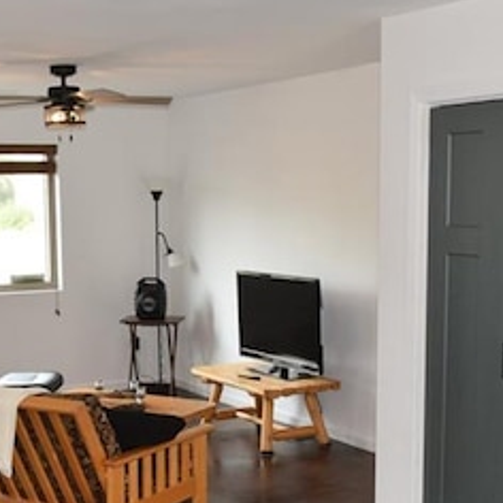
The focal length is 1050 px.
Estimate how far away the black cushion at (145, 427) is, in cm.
460.5
